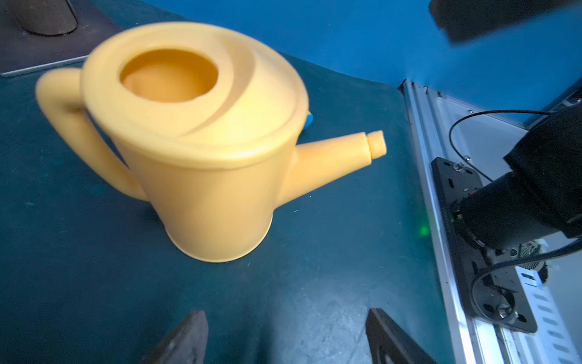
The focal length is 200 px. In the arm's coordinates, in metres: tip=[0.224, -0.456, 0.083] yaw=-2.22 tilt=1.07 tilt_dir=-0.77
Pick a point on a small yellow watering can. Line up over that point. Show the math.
Small yellow watering can: pixel (201, 157)
Spot straight below the gripper: (268, 319)
Error right in the picture ≈ -0.040 m
Error up in the picture ≈ 0.038 m
Picture right, in the arm's axes = (cos(yaw), sin(yaw)) = (cos(-2.22), sin(-2.22)) = (-0.605, -0.797)
Picture up, in the arm's axes = (-sin(yaw), cos(yaw)) = (0.797, -0.605)
Move = error right × picture right + error up × picture up = -0.040 × (-0.605, -0.797) + 0.038 × (0.797, -0.605) = (0.054, 0.009) m
Target = tip + move = (0.224, -0.456) + (0.054, 0.009) = (0.278, -0.447) m
Length of the move = √(0.054² + 0.009²) = 0.055 m
Already lined up (within 0.02 m)? 0.055 ≥ 0.02, so no
